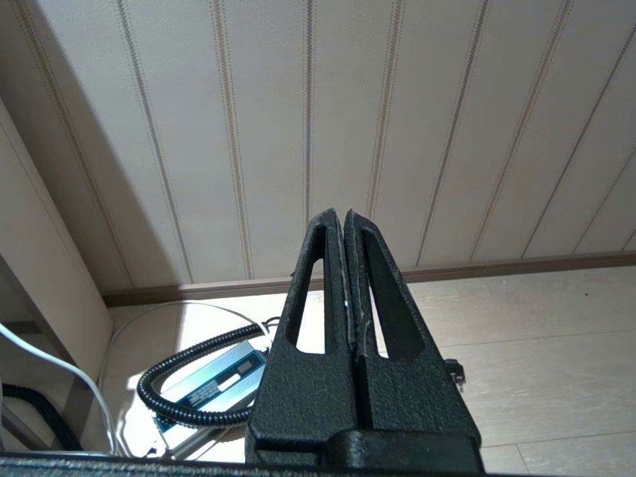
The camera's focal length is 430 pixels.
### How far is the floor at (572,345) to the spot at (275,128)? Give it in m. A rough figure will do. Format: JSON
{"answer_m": 0.70}

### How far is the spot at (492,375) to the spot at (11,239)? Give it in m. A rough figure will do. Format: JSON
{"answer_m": 0.82}

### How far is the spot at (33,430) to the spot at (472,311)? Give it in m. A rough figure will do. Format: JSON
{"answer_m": 0.84}

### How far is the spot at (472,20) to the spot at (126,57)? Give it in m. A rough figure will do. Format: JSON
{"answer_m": 0.46}

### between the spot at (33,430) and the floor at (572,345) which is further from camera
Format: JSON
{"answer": "floor at (572,345)"}

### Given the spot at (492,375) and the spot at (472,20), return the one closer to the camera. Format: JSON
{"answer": "spot at (472,20)"}

